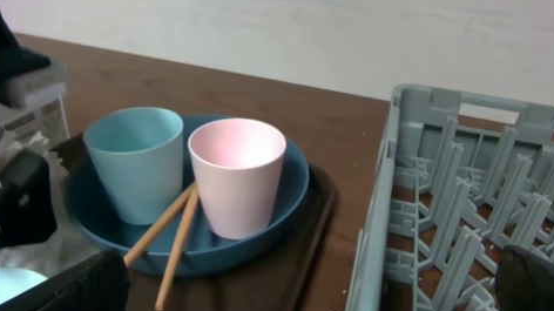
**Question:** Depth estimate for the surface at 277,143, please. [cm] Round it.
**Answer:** About 31 centimetres

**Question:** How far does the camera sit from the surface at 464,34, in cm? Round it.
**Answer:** About 50 centimetres

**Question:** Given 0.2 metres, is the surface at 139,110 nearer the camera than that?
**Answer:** No

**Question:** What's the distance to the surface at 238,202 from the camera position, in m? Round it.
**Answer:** About 0.29 metres

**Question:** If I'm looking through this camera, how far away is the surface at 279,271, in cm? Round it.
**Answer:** About 30 centimetres

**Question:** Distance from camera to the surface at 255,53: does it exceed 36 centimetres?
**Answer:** Yes

